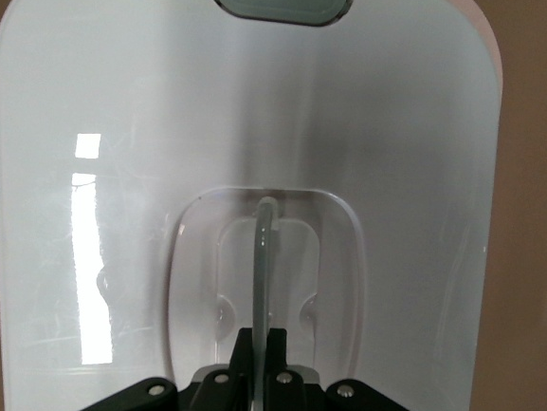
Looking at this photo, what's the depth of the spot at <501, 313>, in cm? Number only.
37.5
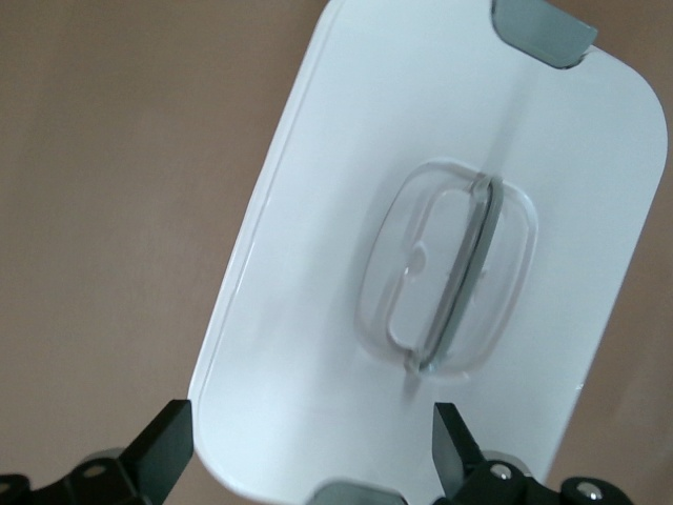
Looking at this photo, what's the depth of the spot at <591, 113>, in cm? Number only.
25.2
